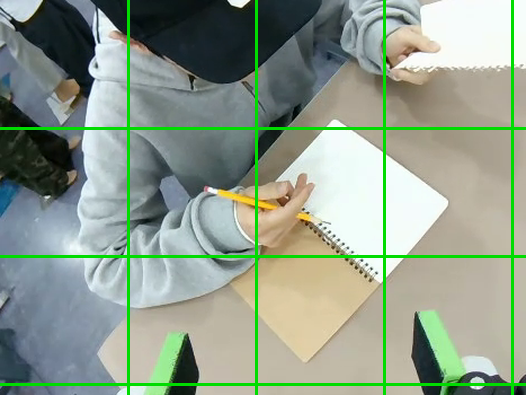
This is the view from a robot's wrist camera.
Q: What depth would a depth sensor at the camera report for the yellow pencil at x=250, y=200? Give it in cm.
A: 48.1 cm
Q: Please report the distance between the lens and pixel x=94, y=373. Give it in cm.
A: 156.8 cm
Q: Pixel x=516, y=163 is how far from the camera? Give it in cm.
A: 48.4 cm
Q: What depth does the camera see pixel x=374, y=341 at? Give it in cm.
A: 47.5 cm
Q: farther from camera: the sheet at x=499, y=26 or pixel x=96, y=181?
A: pixel x=96, y=181
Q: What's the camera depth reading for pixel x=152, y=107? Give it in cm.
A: 52.5 cm
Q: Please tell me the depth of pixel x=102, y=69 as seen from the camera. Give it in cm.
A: 49.9 cm
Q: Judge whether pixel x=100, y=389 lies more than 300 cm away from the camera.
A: no
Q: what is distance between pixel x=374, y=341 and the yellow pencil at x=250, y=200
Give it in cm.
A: 23.4 cm
